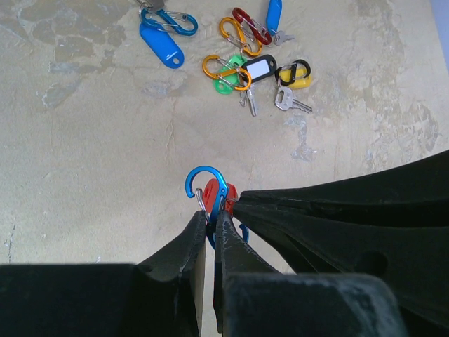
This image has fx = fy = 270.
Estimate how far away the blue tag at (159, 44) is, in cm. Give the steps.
True span ≈ 2.1 cm
Edges: (153, 50), (170, 36)
Apparent span = √((170 - 153)² + (50 - 36)²) = 22 px
Distance = focal length · true span / apparent span = 270 · 2.1 / 22 = 25.8 cm
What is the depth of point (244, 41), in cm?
28.1
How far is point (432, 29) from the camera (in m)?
0.442
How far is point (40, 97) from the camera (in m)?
0.206
